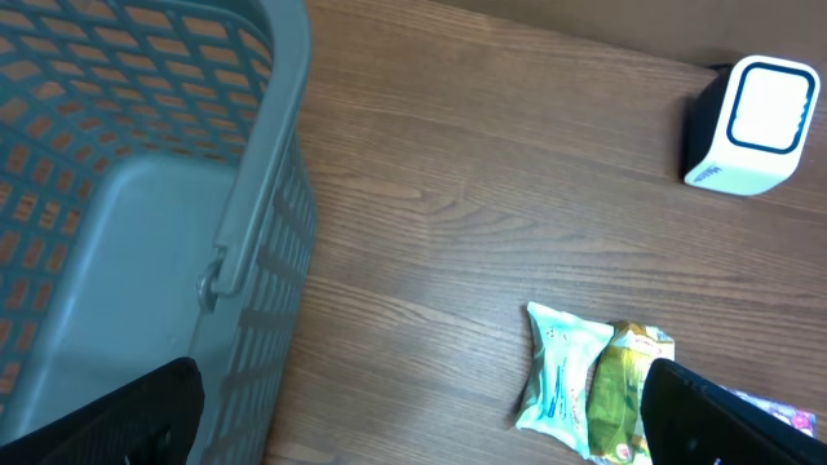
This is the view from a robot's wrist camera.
Operator: From the wrist camera, does the snack pack located at (573, 337) show up left or right of the gripper?
Robot: right
Operator: Looking down the gripper's axis, how far ahead of the tips is the snack pack located at (573, 337) in centimetres? Don't use digits.
Robot: twenty-six centimetres
